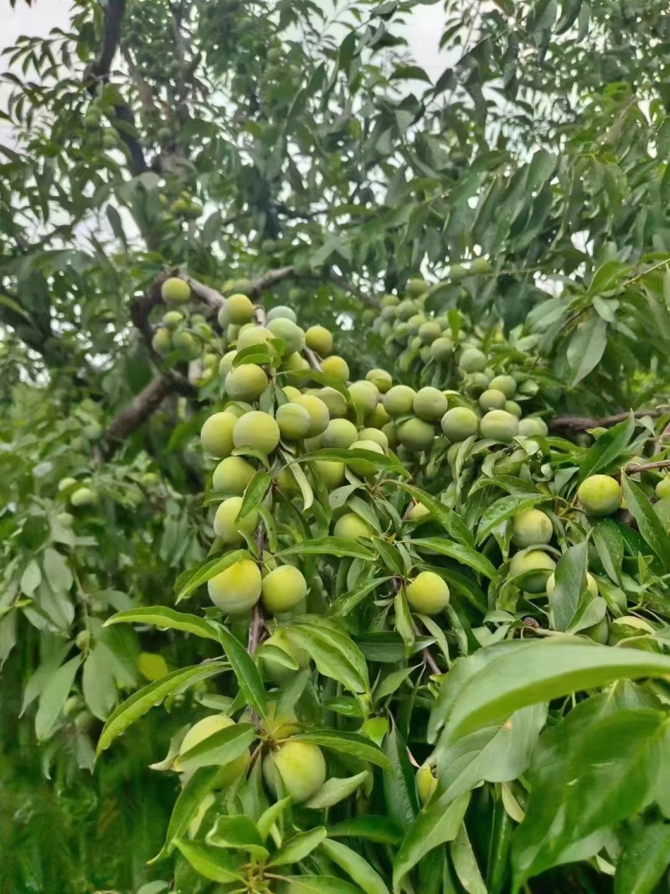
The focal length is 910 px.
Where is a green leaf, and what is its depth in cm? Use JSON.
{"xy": [152, 699], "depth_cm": 56.7}
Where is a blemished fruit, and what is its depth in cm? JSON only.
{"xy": [296, 770], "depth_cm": 55.2}
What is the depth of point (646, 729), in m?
0.428
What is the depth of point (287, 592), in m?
0.652
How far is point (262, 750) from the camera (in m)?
0.576
